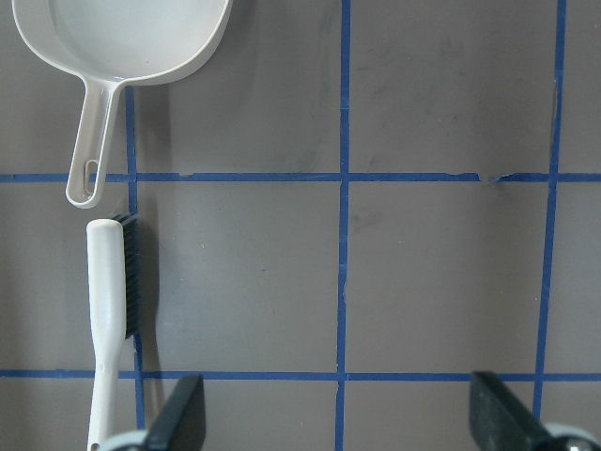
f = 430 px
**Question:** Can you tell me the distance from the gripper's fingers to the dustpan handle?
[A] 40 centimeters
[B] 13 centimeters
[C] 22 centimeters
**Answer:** A

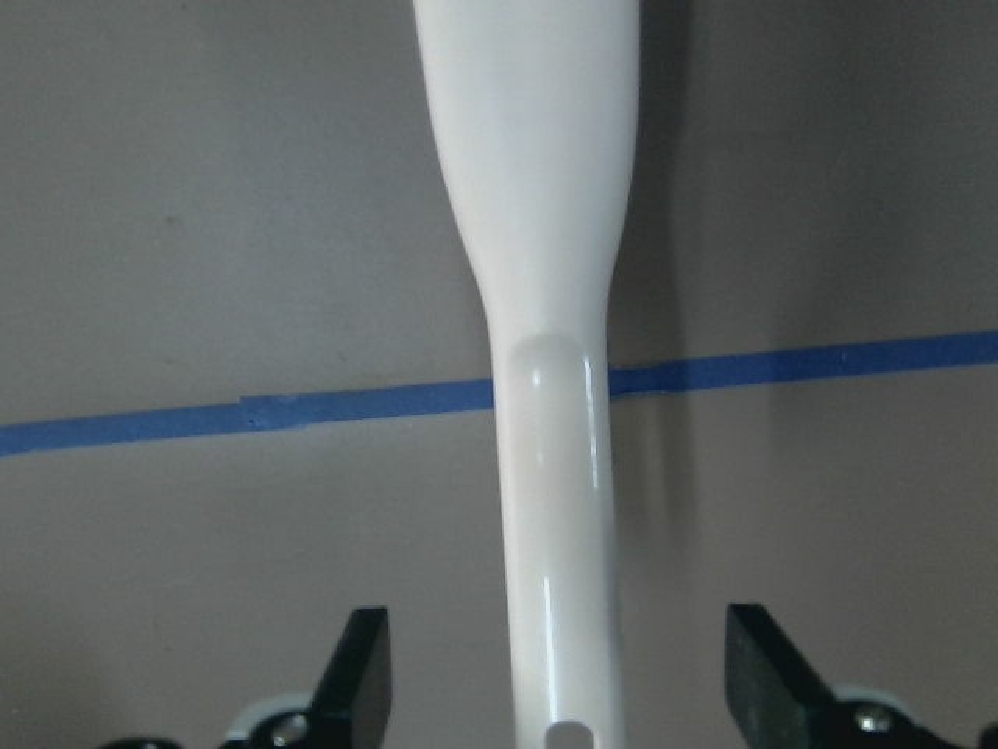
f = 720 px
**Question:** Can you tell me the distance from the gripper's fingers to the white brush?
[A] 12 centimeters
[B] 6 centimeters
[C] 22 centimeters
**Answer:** A

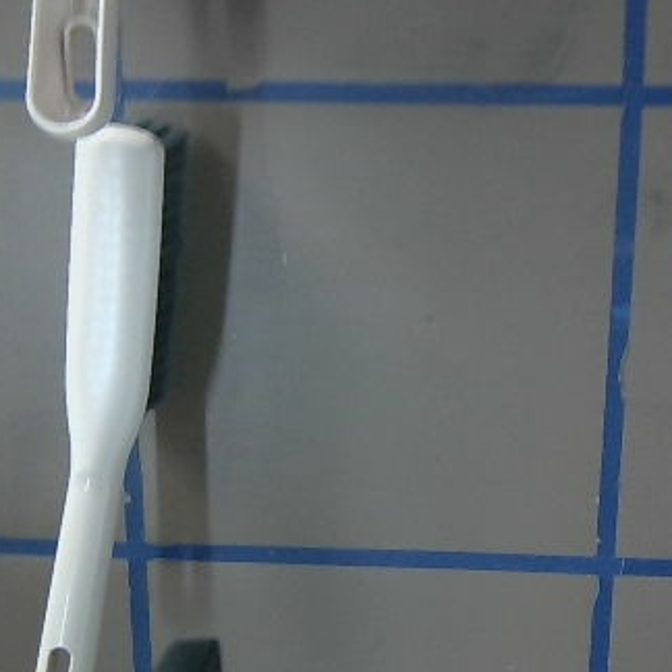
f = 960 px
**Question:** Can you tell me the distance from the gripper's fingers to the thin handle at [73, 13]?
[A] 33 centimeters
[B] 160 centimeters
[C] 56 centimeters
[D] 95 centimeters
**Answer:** A

